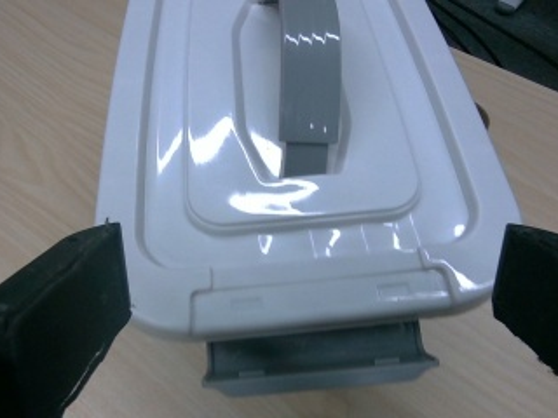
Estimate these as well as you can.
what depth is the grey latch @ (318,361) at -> That's 14.9 centimeters.
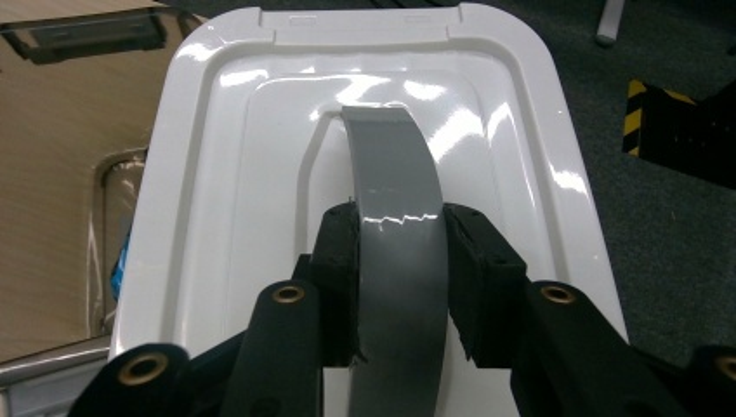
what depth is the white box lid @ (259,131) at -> That's 16.9 centimeters.
